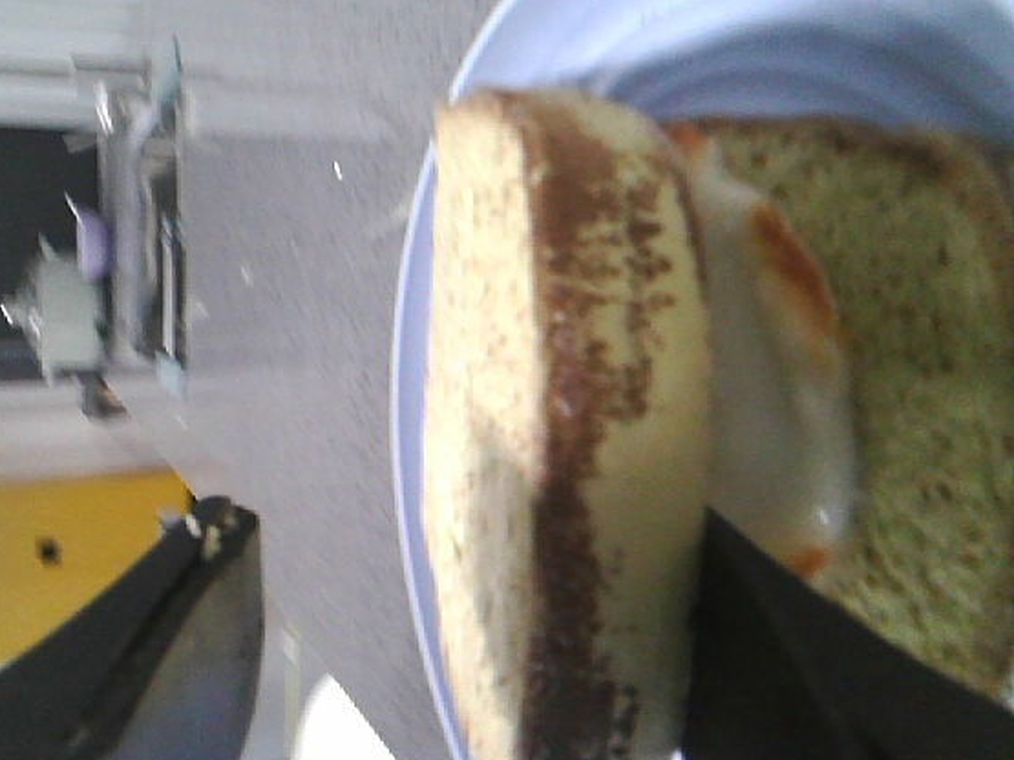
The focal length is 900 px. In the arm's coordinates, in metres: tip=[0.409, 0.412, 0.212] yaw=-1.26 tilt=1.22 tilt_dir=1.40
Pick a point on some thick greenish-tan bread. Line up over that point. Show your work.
Thick greenish-tan bread: pixel (901, 214)
Spot straight below the gripper: (479, 557)
Offset right in the image ≈ 0.019 m
Offset up in the image ≈ 0.044 m
Image right, in the arm's axes = (cos(yaw), sin(yaw)) = (cos(-1.26), sin(-1.26)) = (0.306, -0.952)
Image up, in the arm's axes = (-sin(yaw), cos(yaw)) = (0.952, 0.306)
Move = offset right × image right + offset up × image up = 0.019 × (0.306, -0.952) + 0.044 × (0.952, 0.306) = (0.048, -0.005) m
Target = tip + move = (0.409, 0.412) + (0.048, -0.005) = (0.457, 0.407) m
Length of the move = √(0.048² + (-0.005)²) = 0.048 m
Already lined up (within 0.02 m)? 0.048 ≥ 0.02, so no
